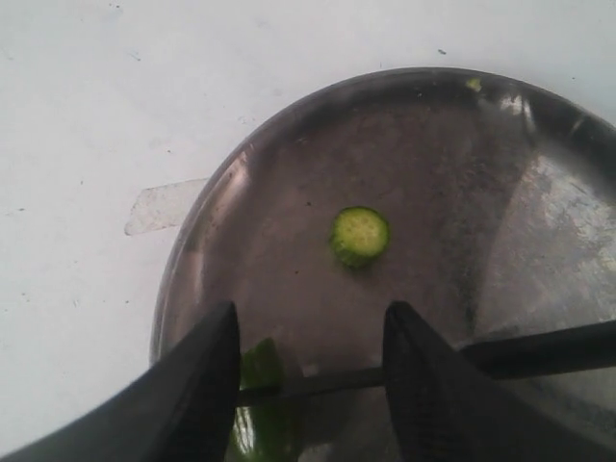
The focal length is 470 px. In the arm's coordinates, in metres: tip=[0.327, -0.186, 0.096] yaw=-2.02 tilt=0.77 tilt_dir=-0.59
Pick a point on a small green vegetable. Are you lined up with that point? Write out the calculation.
Small green vegetable: at (261, 364)
Where the gripper would land, going straight down: (285, 363)
Offset right in the image ≈ -0.009 m
Offset up in the image ≈ -0.001 m
Image right, in the arm's axes = (cos(yaw), sin(yaw)) = (cos(-2.02), sin(-2.02)) = (-0.434, -0.901)
Image up, in the arm's axes = (-sin(yaw), cos(yaw)) = (0.901, -0.434)
Move = offset right * image right + offset up * image up = -0.009 * (-0.434, -0.901) + (-0.001) * (0.901, -0.434) = (0.003, 0.009) m
Target = tip + move = (0.327, -0.186) + (0.003, 0.009) = (0.330, -0.177) m
Length of the move = sqrt(0.003^2 + 0.009^2) = 0.009 m
Lined up (within 0.02 m)? 0.009 < 0.02, so yes
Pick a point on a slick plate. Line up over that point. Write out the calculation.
Slick plate: at (192, 279)
Where the gripper would land, going straight down: (285, 363)
Offset right in the image ≈ -0.038 m
Offset up in the image ≈ 0.031 m
Image right, in the arm's axes = (cos(yaw), sin(yaw)) = (cos(-2.02), sin(-2.02)) = (-0.434, -0.901)
Image up, in the arm's axes = (-sin(yaw), cos(yaw)) = (0.901, -0.434)
Move = offset right * image right + offset up * image up = -0.038 * (-0.434, -0.901) + 0.031 * (0.901, -0.434) = (0.044, 0.021) m
Target = tip + move = (0.327, -0.186) + (0.044, 0.021) = (0.371, -0.165) m
Length of the move = sqrt(0.044^2 + 0.021^2) = 0.049 m
Already lined up (within 0.02 m)? 0.049 >= 0.02, so no
